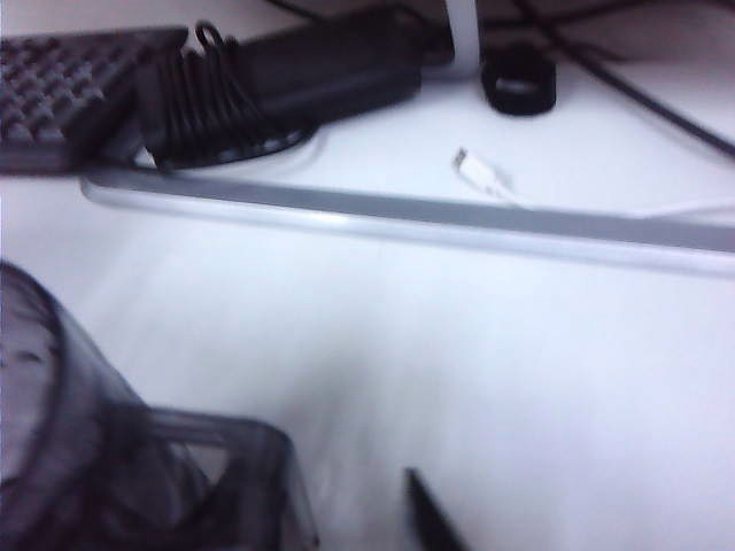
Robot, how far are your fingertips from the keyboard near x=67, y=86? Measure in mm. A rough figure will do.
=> 293 millimetres from the fingertips.
